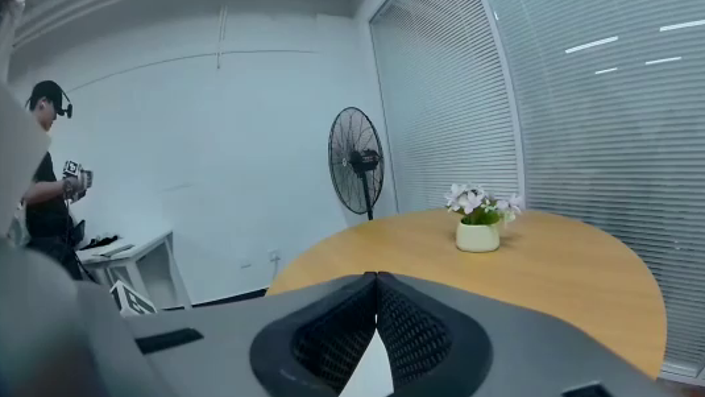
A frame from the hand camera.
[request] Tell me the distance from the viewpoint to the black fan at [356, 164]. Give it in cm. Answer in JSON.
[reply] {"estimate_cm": 144.3}
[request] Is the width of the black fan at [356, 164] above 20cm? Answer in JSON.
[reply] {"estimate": true}
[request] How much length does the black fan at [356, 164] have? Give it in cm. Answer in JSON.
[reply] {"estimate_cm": 78.5}
